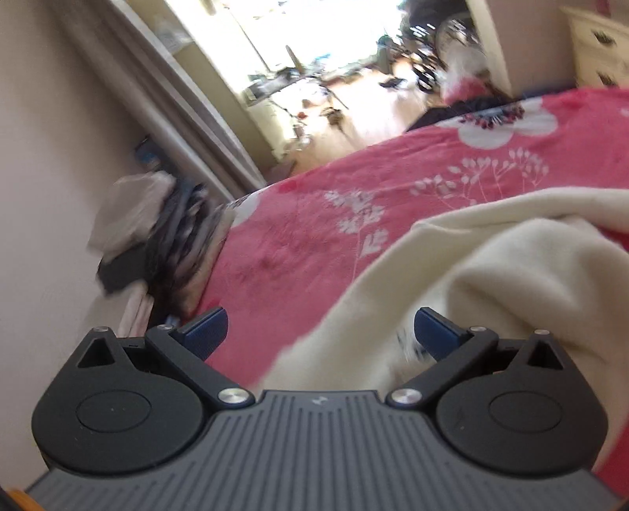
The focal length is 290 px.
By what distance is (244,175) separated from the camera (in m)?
1.648

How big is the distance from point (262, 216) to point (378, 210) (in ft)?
0.786

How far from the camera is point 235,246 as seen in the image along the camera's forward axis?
1.722 ft

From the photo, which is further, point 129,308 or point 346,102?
point 346,102

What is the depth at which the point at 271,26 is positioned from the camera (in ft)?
7.729

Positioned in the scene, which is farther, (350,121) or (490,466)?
(350,121)

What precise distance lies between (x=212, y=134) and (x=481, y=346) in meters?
1.677

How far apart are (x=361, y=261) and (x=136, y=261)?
38.0cm

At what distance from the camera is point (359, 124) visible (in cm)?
193.0

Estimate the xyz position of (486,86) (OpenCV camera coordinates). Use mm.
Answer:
(885, -866, 1211)

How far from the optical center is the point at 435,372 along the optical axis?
0.218 ft

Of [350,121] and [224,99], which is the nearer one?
[224,99]

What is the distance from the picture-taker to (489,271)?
0.160 m

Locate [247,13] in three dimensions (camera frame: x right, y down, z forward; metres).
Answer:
(-0.673, -2.184, 2.009)

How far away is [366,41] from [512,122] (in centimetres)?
274.0

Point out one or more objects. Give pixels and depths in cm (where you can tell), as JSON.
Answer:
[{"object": "pink blanket", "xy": [314, 236], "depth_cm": 43.4}, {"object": "cream dresser", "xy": [598, 43]}]

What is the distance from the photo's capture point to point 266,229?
1.670 feet

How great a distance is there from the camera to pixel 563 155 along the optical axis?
0.289 meters
